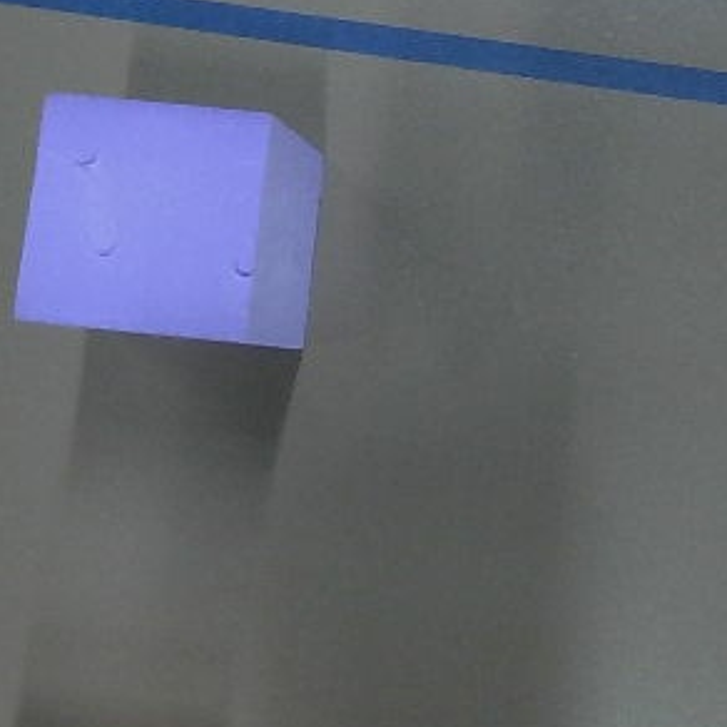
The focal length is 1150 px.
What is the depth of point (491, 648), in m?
0.341
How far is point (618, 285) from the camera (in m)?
0.350
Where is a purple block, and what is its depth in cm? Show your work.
Pixel: (170, 210)
Edge pixels: (31, 206), (315, 234)
Size in pixels = √((315 − 31)² + (234 − 206)²) = 285 px
True size ≈ 8.0 cm
Depth = focal length × true size / size in pixels = 1150 × 8.0 / 285 = 32.3 cm
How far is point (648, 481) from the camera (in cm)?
34.4
